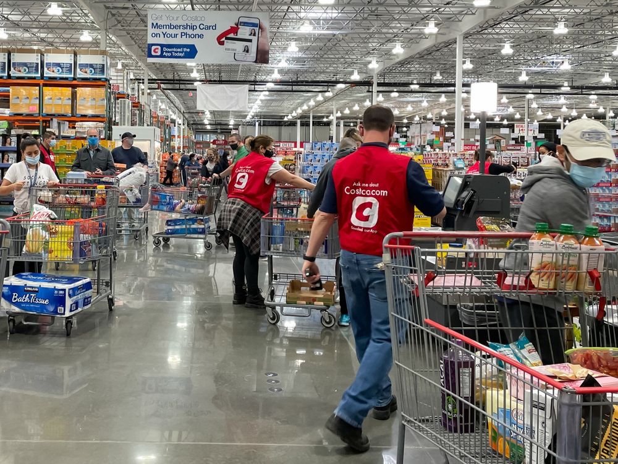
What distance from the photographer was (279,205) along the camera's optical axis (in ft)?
23.0

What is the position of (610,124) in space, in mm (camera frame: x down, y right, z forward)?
(-3375, 9449, 20703)

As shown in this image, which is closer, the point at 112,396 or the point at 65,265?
the point at 112,396

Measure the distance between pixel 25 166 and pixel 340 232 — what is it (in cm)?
451

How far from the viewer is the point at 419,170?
10.6ft

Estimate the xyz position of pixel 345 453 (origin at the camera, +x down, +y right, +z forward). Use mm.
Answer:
(1109, 181, 3311)

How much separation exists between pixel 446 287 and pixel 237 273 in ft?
13.6

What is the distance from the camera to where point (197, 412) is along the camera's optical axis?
3.79 m

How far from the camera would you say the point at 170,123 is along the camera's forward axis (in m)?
40.5

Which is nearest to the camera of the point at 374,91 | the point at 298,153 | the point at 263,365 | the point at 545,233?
the point at 545,233

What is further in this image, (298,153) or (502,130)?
(502,130)

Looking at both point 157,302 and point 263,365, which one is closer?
point 263,365

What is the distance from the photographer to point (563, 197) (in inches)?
115

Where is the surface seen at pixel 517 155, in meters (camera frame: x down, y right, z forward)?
(-2.13, 5.83, 18.50)

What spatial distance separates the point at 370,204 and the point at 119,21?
20.2m

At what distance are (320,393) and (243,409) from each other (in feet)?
1.84

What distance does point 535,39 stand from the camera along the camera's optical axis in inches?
960

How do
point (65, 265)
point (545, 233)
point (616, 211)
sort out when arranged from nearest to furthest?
point (545, 233) → point (65, 265) → point (616, 211)

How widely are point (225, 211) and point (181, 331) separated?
1.23m

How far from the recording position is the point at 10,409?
3.76m

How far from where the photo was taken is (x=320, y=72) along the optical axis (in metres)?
32.9

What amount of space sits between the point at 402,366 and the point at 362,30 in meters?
21.7

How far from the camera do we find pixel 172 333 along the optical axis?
5.53 metres
